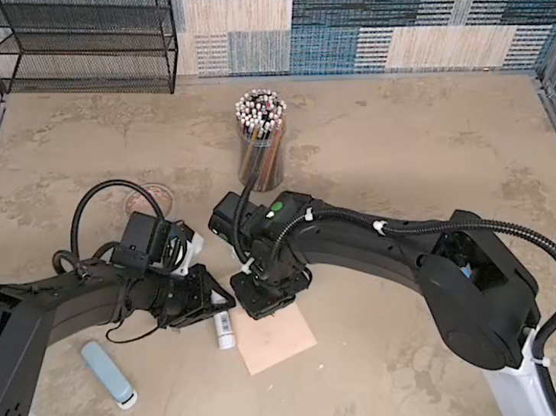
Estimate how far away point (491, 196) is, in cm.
105.5
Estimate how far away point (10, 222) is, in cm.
102.3
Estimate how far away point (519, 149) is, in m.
1.118
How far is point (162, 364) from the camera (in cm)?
85.4
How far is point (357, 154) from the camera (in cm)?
111.1
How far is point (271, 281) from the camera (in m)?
0.782
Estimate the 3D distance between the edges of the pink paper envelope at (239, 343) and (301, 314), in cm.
10.4
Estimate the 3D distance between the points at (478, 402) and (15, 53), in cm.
102.3
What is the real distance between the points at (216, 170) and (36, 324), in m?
0.629
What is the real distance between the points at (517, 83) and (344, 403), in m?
0.767
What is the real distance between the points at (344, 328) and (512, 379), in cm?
34.9
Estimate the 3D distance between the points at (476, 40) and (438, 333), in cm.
80.2
